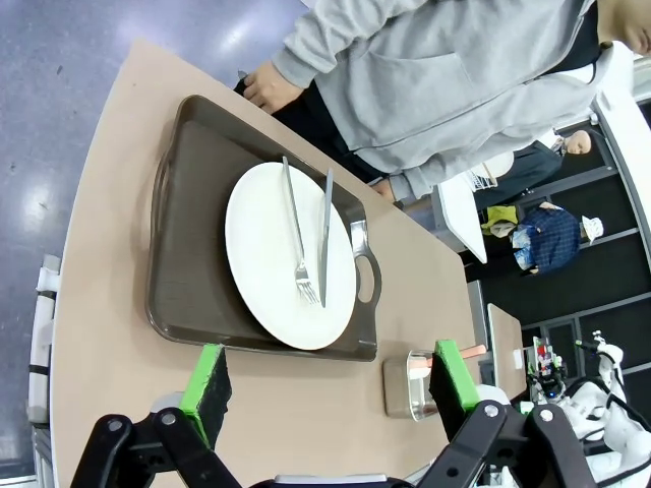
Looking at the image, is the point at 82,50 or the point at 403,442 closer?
the point at 403,442

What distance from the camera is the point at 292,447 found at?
1.354 feet

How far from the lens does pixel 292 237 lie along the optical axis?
499 mm

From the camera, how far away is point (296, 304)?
47.6 cm

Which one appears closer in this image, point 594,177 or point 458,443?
point 458,443

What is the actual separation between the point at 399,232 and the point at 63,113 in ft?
3.91

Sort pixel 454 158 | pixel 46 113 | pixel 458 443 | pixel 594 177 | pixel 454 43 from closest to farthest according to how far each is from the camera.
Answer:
pixel 458 443 < pixel 454 43 < pixel 454 158 < pixel 46 113 < pixel 594 177

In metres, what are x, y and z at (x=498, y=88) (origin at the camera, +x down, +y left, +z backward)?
(-0.276, -0.299, -0.543)

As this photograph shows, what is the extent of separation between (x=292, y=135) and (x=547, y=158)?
7.363ft

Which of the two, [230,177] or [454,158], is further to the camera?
[454,158]

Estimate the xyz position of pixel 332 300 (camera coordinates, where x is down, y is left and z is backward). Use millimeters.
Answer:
(74, -11, -534)

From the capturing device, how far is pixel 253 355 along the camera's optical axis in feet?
1.35

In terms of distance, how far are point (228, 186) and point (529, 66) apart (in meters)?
0.52

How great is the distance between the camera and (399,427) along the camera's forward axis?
0.63 metres

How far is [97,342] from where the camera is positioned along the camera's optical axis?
0.888ft

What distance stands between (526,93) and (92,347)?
0.72 meters

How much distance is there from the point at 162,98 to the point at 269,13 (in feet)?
7.84

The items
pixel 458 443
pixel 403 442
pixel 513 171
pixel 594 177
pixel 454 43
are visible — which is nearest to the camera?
pixel 458 443

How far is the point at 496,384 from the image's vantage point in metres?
1.80

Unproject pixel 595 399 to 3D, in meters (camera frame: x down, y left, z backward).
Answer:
(0.522, -0.947, -0.964)

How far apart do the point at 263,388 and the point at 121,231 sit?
0.24m

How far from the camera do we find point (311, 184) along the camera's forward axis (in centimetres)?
55.4

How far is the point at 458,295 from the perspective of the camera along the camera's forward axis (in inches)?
43.38
